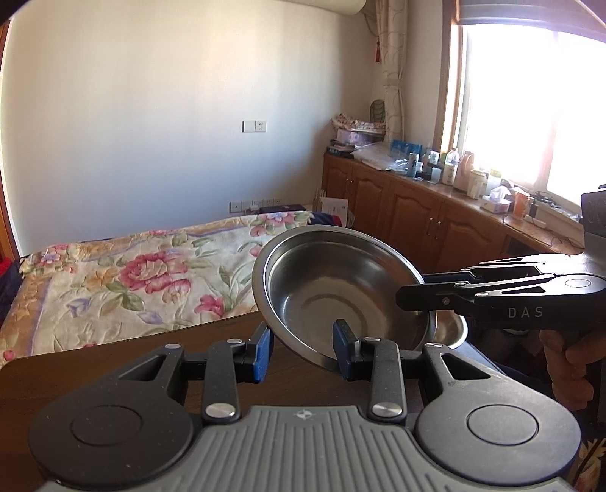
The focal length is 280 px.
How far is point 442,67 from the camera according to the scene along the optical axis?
1.358 metres

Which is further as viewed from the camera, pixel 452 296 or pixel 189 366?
pixel 452 296

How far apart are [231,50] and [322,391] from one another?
199.1 cm

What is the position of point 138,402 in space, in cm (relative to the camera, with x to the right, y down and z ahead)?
(-4.3, 3.6, 5.7)

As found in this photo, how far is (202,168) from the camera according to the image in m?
1.762

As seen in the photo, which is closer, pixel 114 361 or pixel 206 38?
pixel 114 361

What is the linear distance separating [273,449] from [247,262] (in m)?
0.982

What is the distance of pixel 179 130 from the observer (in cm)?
155.9

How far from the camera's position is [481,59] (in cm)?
120.3

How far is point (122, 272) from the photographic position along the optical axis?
2.831ft

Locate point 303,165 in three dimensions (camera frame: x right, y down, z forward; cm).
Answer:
(-2.3, -75.0, 210.4)

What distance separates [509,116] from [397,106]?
814mm

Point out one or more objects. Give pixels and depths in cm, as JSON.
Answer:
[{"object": "tilted steel plate", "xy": [341, 288], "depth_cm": 21.4}, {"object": "dark table", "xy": [82, 368], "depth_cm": 24.4}]

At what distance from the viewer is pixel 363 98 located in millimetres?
2029

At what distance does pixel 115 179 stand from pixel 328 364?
1.939 metres

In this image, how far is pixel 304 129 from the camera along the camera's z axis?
1.962m

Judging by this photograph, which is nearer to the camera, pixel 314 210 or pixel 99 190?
pixel 99 190

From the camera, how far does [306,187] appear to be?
2.214 m
